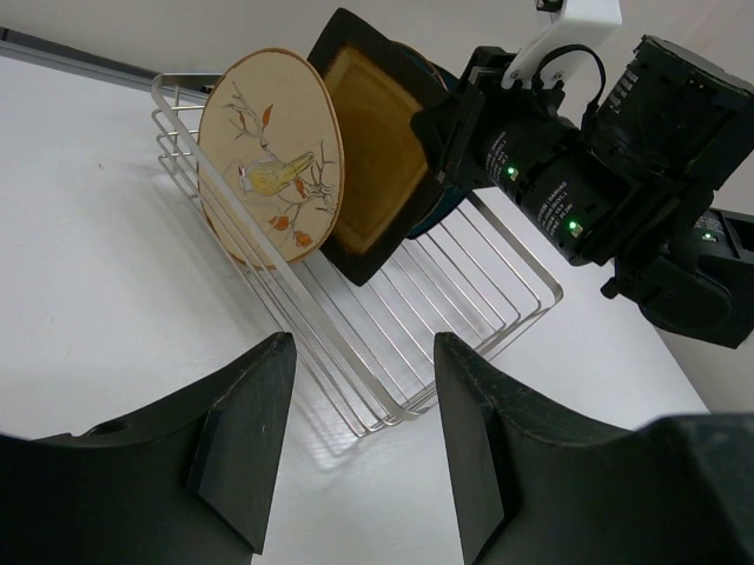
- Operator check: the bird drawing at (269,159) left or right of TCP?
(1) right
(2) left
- 2
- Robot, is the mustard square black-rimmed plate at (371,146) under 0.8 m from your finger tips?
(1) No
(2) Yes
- 2
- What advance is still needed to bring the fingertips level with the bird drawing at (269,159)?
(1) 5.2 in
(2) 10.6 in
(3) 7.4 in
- 2
